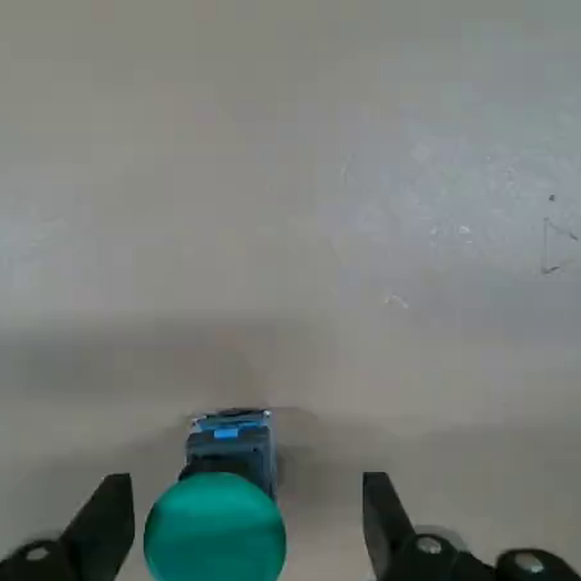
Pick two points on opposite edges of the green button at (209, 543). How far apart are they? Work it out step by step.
True size: about 3.8 cm
Endpoints: (144, 543), (285, 543)
Apparent size = 285 - 144 = 141 px
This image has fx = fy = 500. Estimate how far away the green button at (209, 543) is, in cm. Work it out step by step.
Depth = focal length * true size / apparent size = 500 * 3.8 / 141 = 13.5 cm
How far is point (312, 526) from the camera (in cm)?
20.6
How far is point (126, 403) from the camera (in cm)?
20.6
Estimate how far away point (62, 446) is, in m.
0.208
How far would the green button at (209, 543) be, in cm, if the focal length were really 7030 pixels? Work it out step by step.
Depth = focal length * true size / apparent size = 7030 * 3.8 / 141 = 189.5 cm
